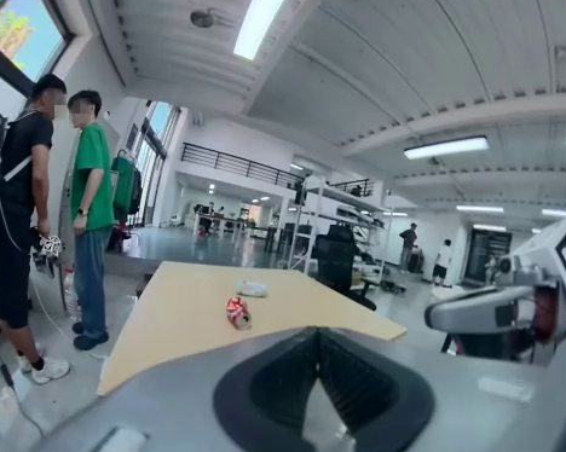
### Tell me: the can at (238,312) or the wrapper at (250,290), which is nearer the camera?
can

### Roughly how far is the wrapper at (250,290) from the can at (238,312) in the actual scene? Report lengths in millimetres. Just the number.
239

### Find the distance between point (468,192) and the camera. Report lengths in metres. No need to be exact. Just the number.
2.97

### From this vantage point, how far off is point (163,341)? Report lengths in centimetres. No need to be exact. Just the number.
39

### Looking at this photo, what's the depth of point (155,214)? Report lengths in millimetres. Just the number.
5379

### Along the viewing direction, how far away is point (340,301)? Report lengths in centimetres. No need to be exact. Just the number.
86

